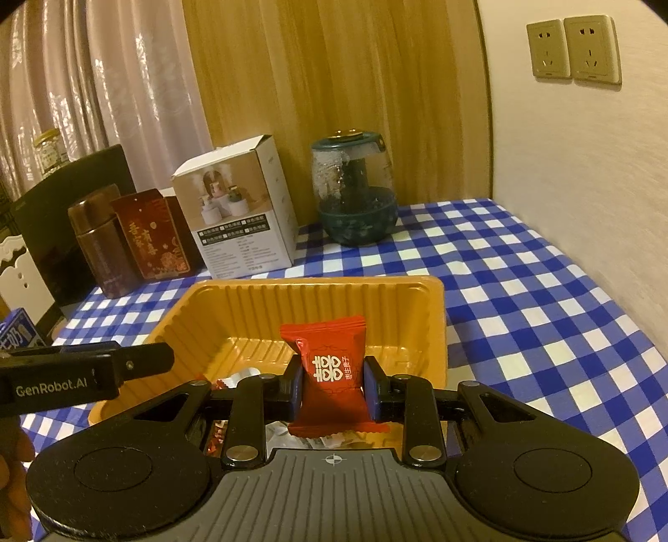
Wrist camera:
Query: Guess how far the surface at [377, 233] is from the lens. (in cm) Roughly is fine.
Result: about 46 cm
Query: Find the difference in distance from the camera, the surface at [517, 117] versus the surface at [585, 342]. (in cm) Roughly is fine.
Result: about 15 cm
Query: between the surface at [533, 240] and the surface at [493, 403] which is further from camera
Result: the surface at [533, 240]
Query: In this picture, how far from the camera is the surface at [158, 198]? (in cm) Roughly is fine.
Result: about 41 cm
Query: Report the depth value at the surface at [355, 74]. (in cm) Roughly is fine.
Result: about 43 cm
